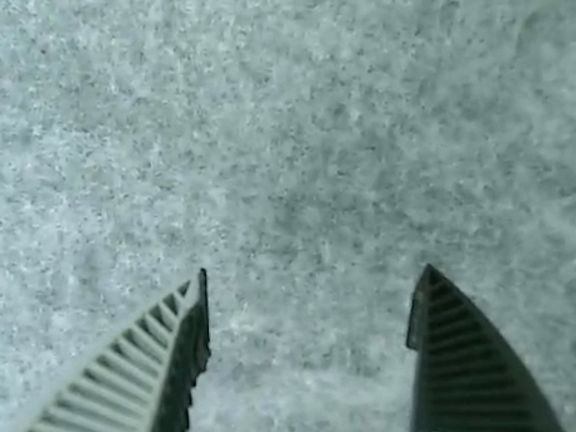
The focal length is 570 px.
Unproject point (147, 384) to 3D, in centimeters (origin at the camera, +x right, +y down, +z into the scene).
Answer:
(-2.3, 2.7, 9.1)

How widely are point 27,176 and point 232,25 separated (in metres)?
0.070

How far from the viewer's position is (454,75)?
0.490ft

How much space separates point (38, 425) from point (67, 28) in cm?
10.7

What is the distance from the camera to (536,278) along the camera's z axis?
156 millimetres

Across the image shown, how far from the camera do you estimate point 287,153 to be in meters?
0.154

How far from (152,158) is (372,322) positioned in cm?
7.6

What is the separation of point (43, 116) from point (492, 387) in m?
0.129

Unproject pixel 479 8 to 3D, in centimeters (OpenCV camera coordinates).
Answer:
(4.8, -5.3, 14.7)

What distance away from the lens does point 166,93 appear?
0.499 ft

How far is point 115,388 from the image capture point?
3.54 inches

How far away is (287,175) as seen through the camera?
154 mm

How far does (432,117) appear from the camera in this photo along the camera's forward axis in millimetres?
151

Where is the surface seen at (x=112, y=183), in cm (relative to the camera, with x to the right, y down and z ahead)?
(-4.9, -0.9, 15.6)

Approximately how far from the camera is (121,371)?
94 millimetres

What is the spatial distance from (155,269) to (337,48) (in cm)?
7.8

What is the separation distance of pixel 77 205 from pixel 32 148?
0.77 inches

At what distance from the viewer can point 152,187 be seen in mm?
156
